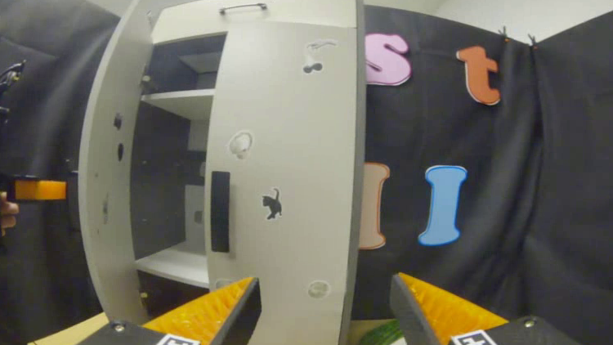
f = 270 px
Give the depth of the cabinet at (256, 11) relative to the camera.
around 48.7 cm
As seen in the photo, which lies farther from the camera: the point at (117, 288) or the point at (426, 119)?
the point at (426, 119)
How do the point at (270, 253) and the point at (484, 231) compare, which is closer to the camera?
the point at (270, 253)
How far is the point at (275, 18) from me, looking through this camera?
around 48.2 cm
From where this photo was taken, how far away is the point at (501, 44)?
around 77.9 cm
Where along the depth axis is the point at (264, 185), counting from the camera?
around 46.1 cm
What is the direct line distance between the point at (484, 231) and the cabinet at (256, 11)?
around 109.0 cm
